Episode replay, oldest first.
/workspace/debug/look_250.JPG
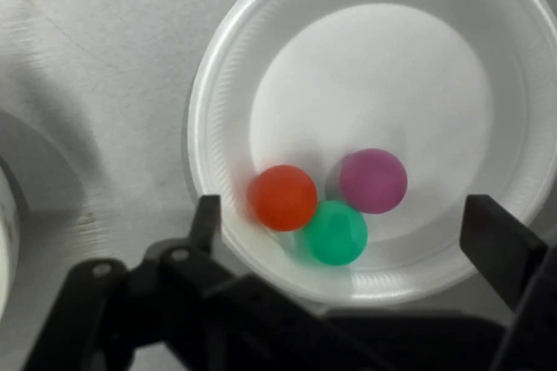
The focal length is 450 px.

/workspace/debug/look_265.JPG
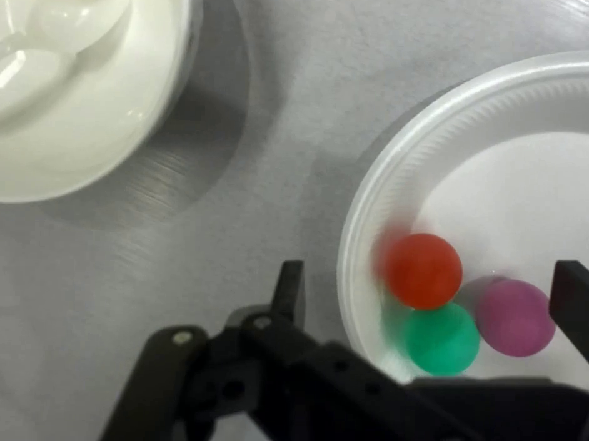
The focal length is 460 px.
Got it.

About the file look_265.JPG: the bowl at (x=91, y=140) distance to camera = 9.1in.
